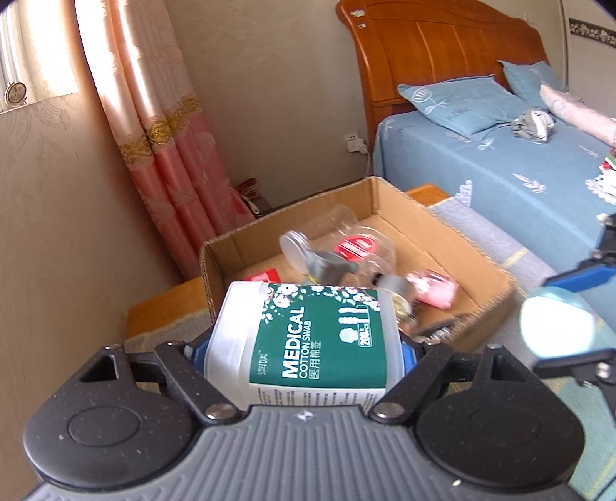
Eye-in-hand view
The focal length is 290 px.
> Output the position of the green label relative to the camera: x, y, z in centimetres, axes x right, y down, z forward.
(0.6, 3.2, 11.6)
